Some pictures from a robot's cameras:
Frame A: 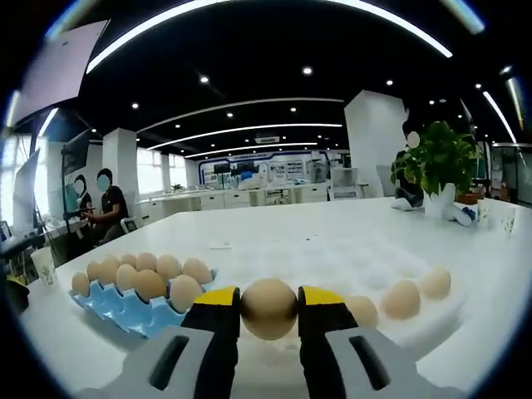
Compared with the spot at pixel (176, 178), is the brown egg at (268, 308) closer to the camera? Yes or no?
yes
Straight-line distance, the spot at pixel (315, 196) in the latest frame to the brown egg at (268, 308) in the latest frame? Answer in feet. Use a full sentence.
The actual distance between the spot at pixel (315, 196) in the latest frame and the brown egg at (268, 308) in the latest frame is close to 9 feet.
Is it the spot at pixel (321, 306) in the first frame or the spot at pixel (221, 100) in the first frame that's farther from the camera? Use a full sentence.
Between the spot at pixel (321, 306) in the first frame and the spot at pixel (221, 100) in the first frame, the one lying at greater depth is the spot at pixel (221, 100) in the first frame.
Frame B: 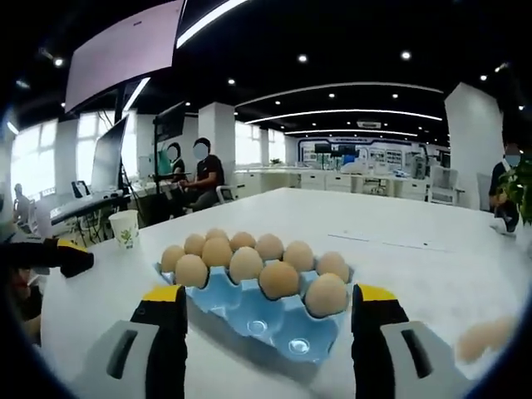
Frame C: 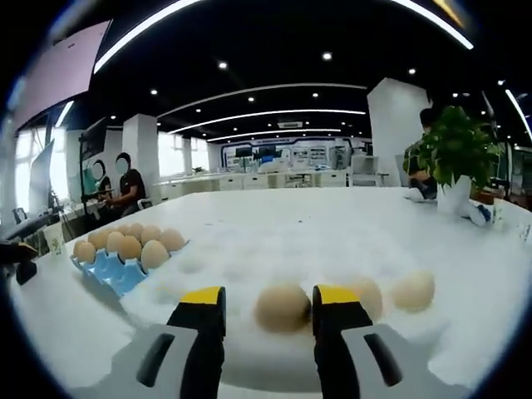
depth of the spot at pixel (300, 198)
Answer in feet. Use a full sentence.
The z-distance from the camera to the spot at pixel (300, 198) is 2 feet.
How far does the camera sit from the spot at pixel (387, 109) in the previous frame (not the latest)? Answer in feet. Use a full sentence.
The camera is separated from the spot at pixel (387, 109) in the previous frame (not the latest) by 12 feet.
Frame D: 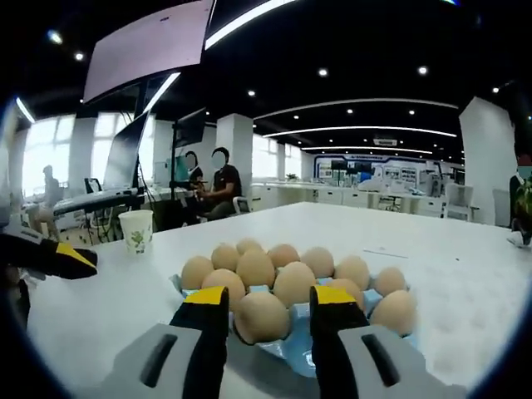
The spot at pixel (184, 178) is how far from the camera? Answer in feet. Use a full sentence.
The distance from the camera to the spot at pixel (184, 178) is 5 feet.
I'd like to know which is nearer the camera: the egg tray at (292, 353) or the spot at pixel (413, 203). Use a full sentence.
Looking at the egg tray at (292, 353) and the spot at pixel (413, 203), what sits nearer the lens is the egg tray at (292, 353).
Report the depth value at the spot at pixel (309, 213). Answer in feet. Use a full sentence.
The distance between the lens and the spot at pixel (309, 213) is 2 feet.
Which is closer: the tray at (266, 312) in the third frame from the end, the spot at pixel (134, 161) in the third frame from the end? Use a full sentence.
Of the tray at (266, 312) in the third frame from the end and the spot at pixel (134, 161) in the third frame from the end, the camera is closer to the tray at (266, 312) in the third frame from the end.
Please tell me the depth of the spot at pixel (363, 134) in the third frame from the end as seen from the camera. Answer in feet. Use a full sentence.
The spot at pixel (363, 134) in the third frame from the end lies at roughly 17 feet from the camera.
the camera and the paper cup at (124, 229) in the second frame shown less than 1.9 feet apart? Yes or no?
yes
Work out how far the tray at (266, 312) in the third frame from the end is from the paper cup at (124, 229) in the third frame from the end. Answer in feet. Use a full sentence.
The distance of the tray at (266, 312) in the third frame from the end from the paper cup at (124, 229) in the third frame from the end is about 1 foot.
